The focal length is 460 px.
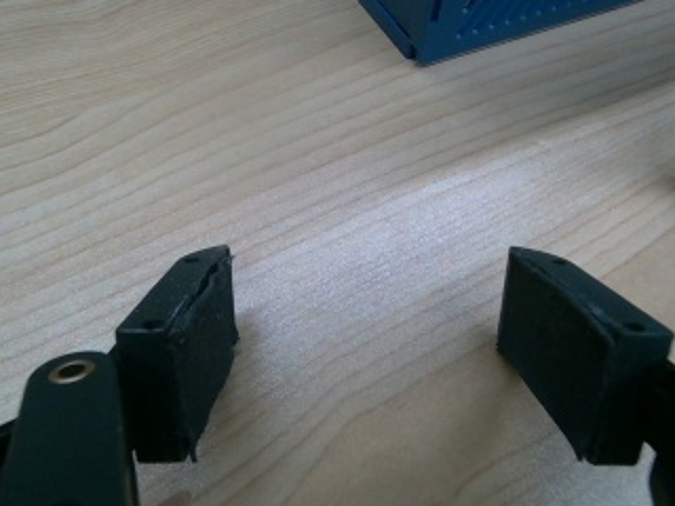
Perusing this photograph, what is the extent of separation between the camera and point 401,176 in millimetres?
131

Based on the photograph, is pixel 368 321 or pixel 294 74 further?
pixel 294 74

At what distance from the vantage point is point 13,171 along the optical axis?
0.423ft

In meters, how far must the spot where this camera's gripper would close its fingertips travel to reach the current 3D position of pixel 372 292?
0.003

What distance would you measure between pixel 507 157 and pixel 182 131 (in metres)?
0.097

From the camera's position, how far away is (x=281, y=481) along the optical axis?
91 mm

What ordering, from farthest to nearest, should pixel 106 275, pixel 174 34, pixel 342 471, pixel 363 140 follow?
pixel 174 34
pixel 363 140
pixel 106 275
pixel 342 471

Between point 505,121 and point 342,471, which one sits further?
point 505,121

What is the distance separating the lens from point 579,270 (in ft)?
0.260

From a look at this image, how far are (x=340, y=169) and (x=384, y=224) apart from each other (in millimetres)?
22

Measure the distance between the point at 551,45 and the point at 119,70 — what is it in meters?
0.149

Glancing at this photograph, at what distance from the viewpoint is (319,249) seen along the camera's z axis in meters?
0.118

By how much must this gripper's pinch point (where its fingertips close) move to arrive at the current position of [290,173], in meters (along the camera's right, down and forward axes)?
(-0.020, -0.030, 0.017)

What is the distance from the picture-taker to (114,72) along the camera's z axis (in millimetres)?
151

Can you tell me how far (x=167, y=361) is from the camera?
6.3 cm

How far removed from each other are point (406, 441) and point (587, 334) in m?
0.046

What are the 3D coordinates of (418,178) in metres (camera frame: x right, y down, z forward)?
(0.023, -0.021, 0.130)

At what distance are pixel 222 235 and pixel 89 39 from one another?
0.331ft

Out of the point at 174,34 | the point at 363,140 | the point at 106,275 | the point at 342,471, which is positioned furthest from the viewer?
the point at 174,34

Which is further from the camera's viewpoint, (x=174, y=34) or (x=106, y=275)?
(x=174, y=34)

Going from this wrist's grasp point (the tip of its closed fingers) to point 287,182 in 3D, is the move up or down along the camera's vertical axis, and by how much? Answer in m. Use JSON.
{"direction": "up", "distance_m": 0.027}

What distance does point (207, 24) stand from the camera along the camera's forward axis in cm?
16.5

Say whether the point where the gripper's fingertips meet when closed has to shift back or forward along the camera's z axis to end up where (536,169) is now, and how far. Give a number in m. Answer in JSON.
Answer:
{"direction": "forward", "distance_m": 0.019}

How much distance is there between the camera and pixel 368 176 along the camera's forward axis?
131 millimetres

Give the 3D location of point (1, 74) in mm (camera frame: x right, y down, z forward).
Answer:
(-114, -60, 150)

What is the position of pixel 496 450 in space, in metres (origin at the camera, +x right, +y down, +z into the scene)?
(0.033, 0.041, 0.095)

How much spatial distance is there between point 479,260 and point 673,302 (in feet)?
0.154
